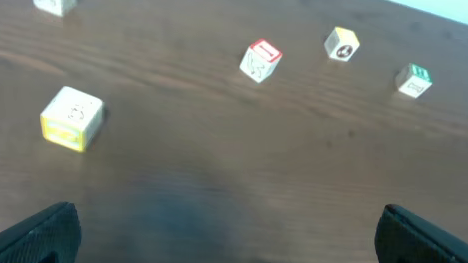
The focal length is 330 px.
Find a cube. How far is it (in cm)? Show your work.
Location: (73, 112)
Edges: (61, 144), (81, 92)
Span in pixels = sqrt((81 - 61)**2 + (144 - 92)**2) = 56 px
Real span ~ 4.1 cm
Depth = focal length * real span / span in pixels = 330 * 4.1 / 56 = 24.2 cm
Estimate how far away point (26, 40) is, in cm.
29.3
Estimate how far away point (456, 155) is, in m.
0.39
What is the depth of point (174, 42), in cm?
35.6
